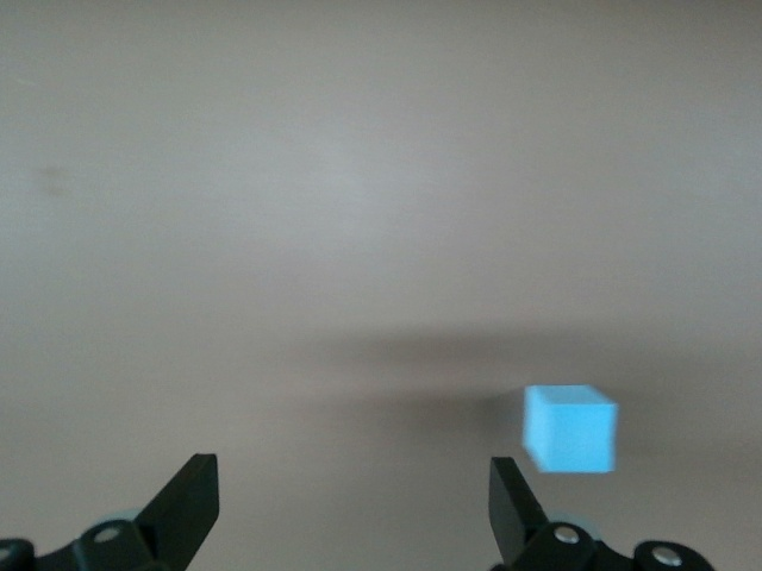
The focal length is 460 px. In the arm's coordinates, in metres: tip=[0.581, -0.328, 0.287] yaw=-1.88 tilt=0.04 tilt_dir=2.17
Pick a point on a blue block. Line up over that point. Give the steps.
Blue block: at (569, 419)
Where the gripper would land: (380, 321)
Error right in the image ≈ 0.156 m
Error up in the image ≈ -0.072 m
Image right, in the arm's axes = (cos(yaw), sin(yaw)) = (cos(-1.88), sin(-1.88)) = (-0.304, -0.953)
Image up, in the arm's axes = (-sin(yaw), cos(yaw)) = (0.953, -0.304)
Move = error right × image right + error up × image up = 0.156 × (-0.304, -0.953) + (-0.072) × (0.953, -0.304) = (-0.116, -0.127) m
Target = tip + move = (0.581, -0.328) + (-0.116, -0.127) = (0.465, -0.455) m
Distance to move = √((-0.116)² + (-0.127)²) = 0.172 m
Lined up already (within 0.02 m)? 0.172 ≥ 0.02, so no
